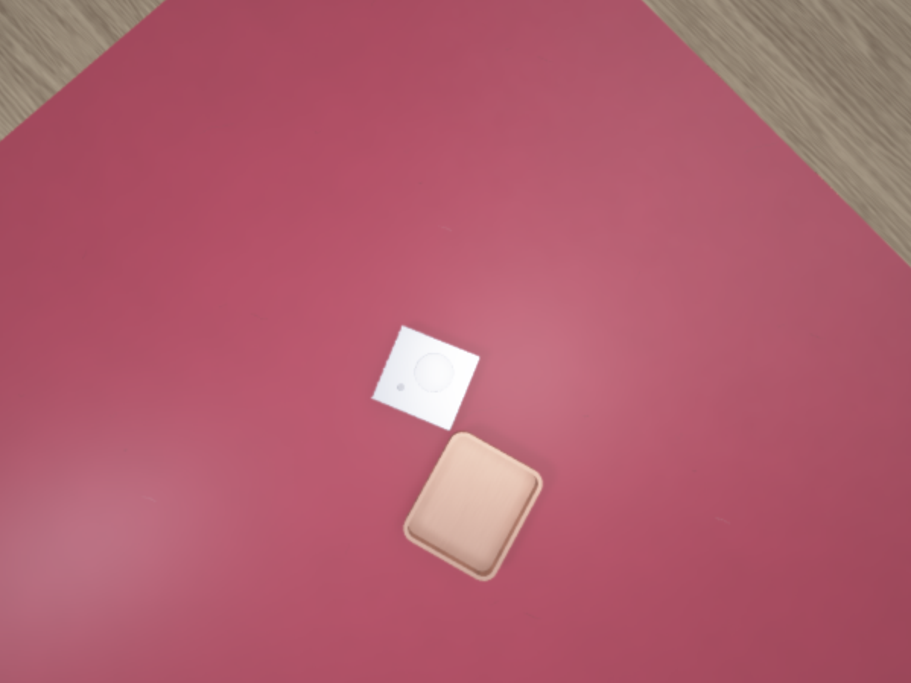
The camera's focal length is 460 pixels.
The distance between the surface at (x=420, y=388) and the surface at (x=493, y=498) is 3.8 inches.
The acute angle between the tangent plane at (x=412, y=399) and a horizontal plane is 0 deg.
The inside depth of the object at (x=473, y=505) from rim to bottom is 0.4 inches.
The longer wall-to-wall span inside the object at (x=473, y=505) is 3.1 inches.
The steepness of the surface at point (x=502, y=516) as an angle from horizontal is 0 deg.
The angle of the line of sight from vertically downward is 5 deg.
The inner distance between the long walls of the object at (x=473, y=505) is 2.6 inches.
